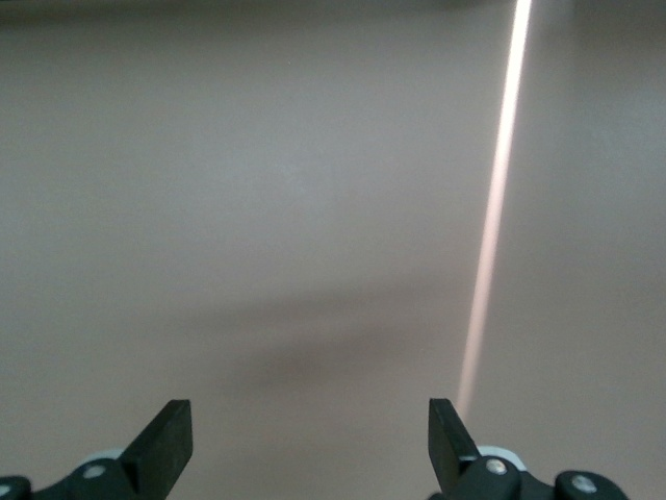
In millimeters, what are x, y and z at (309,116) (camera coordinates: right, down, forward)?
(-37, -192, 560)

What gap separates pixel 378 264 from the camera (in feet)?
1.913

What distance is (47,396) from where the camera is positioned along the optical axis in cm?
56.1

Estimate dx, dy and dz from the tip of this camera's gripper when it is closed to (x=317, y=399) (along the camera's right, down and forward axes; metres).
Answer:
(-0.017, 0.150, 0.427)

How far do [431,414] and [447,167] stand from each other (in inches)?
18.73

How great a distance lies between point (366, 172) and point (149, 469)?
0.497m

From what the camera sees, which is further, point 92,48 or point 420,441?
point 420,441

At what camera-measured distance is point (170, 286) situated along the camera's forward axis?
0.563 metres

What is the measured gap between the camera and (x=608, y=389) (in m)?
0.627

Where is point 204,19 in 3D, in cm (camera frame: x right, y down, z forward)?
(-17.8, -31.7, 54.0)

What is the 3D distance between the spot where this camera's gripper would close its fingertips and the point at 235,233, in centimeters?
43.1

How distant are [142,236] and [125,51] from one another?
0.815 feet

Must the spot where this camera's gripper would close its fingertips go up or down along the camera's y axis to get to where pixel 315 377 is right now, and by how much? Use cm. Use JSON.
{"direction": "down", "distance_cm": 11.7}

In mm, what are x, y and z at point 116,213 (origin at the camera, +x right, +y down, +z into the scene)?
(-302, -57, 550)

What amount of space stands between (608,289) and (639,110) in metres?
0.270

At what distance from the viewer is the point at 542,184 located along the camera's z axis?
59.4 centimetres

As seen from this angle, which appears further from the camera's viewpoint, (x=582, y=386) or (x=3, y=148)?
(x=582, y=386)

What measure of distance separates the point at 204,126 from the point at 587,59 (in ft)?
1.837

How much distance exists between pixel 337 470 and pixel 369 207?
0.394 metres

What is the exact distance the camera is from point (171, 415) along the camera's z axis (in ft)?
0.443

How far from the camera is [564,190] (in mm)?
597

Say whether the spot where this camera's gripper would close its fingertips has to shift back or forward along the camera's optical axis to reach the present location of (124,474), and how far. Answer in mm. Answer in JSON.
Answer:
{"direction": "back", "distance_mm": 58}

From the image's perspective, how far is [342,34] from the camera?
0.556 meters

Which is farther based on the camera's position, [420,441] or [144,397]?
[420,441]

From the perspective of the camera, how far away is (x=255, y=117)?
555 mm
